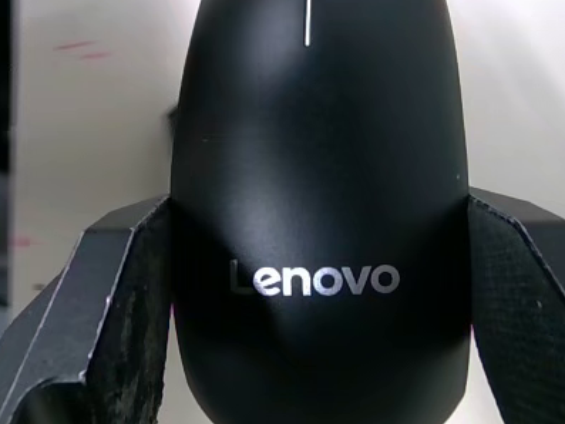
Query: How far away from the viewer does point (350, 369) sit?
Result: Approx. 8.3 cm.
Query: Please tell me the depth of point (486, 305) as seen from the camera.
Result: Approx. 8.6 cm.
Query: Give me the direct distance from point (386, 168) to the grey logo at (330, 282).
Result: Approx. 2.0 cm.
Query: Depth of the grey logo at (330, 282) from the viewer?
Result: Approx. 8.3 cm.
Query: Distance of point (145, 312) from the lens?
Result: Approx. 7.7 cm.
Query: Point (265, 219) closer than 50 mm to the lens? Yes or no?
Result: No.
